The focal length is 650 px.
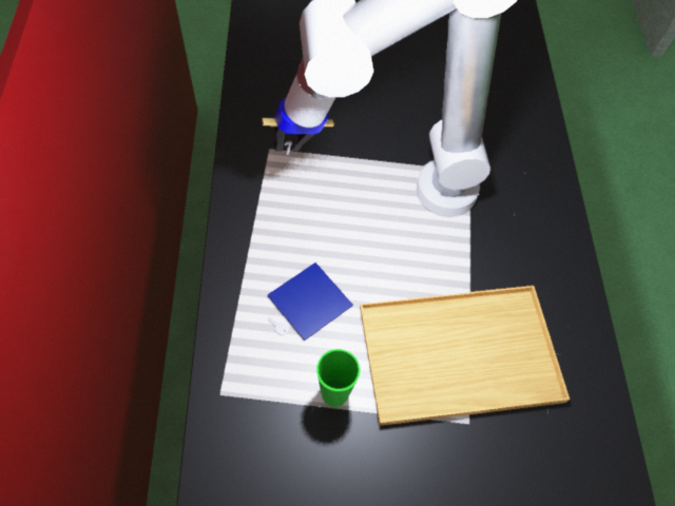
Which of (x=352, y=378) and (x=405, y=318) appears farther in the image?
(x=405, y=318)

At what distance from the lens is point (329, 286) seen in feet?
3.727

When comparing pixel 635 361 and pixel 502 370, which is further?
pixel 635 361

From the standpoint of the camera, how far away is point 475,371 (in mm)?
1074

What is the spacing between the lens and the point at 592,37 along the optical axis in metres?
2.624

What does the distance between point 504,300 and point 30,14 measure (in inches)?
34.71

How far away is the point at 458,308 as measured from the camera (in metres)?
1.131

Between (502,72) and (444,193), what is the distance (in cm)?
39.7

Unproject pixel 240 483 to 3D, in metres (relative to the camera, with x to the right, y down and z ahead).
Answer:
(-0.145, 0.347, 0.973)

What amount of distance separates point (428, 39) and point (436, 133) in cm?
42.2

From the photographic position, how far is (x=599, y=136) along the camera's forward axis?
2.364 m

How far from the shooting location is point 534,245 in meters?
1.207

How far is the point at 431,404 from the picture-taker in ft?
3.423

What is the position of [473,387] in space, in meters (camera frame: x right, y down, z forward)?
(0.222, 0.221, 1.061)

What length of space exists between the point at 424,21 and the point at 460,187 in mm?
391

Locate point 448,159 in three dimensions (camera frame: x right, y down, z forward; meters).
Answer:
(0.190, -0.160, 1.105)

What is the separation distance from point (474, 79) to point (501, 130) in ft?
1.382

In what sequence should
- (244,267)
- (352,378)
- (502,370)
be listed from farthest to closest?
(244,267) → (502,370) → (352,378)

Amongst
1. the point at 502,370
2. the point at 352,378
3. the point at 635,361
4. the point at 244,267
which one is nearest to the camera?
the point at 352,378

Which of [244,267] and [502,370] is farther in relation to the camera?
[244,267]

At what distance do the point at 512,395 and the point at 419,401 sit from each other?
0.154 meters

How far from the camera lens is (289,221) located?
1.207 m

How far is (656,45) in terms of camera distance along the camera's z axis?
253.9cm
